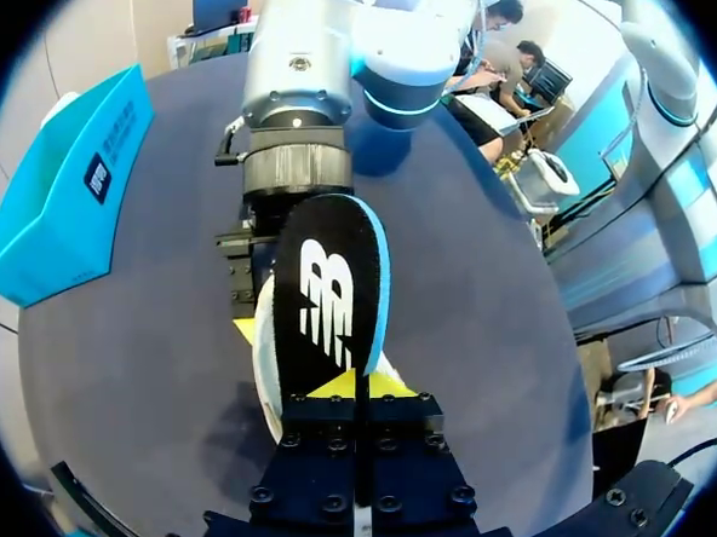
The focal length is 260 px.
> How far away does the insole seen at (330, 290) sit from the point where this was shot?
11cm
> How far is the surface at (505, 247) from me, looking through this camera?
34cm
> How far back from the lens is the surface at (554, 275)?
59cm
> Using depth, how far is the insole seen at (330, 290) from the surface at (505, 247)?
33cm
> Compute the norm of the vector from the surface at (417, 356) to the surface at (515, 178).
160cm
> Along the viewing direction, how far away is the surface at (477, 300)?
30cm
